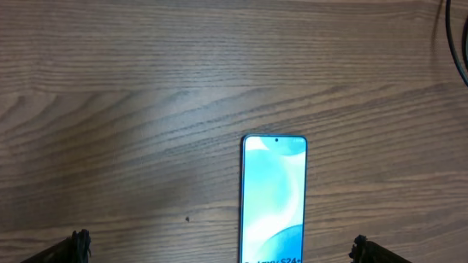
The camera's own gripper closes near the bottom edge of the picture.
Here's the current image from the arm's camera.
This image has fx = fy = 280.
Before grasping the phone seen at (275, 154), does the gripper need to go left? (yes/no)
No
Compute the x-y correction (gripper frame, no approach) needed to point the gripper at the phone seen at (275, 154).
Right by 5.7 centimeters; down by 6.1 centimeters.
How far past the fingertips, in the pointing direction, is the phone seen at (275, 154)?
About 20.1 centimeters.
